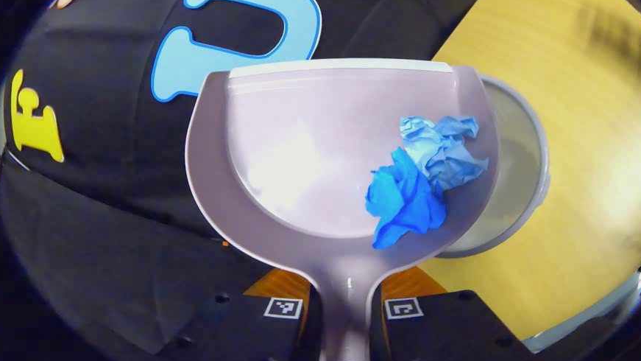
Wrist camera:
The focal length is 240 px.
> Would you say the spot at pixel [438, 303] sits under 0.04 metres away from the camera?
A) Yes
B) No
B
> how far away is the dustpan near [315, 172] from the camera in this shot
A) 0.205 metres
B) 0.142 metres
B
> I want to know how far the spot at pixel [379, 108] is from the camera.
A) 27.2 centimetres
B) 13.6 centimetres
B
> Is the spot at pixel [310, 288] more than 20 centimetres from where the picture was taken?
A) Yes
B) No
B
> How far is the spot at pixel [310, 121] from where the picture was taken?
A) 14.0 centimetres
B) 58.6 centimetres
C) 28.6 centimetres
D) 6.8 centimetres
A
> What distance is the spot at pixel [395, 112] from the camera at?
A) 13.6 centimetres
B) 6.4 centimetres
A
